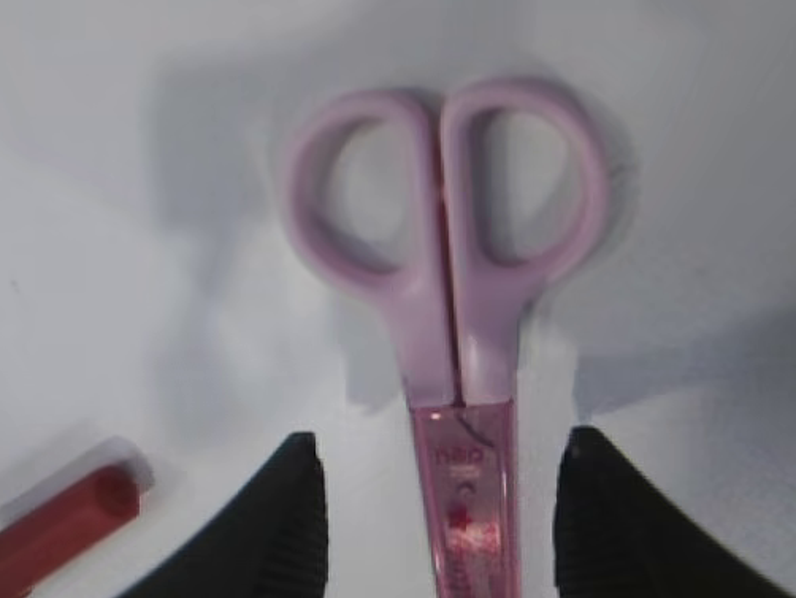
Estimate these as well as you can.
Compute the x-y correction (end-effector frame, no approach) needed to point the gripper at the scissors at [452, 303]. Reply in plain English.
=> Shift 0.1 in to the right and 0.6 in up.
Is the arm lined up on the red glue pen at [2, 568], give or take 2 in? Write 1 for yes and 0 for no.
=> 0
Is the scissors at [452, 303] beyond where the jaws end up after a 1.8 in advance along their pointing direction? Write 1 for yes and 0 for no.
=> 0
What forward distance along the approach axis separates the fingertips from the red glue pen at [2, 568]? Reply in plain English.
=> About 0.5 in.
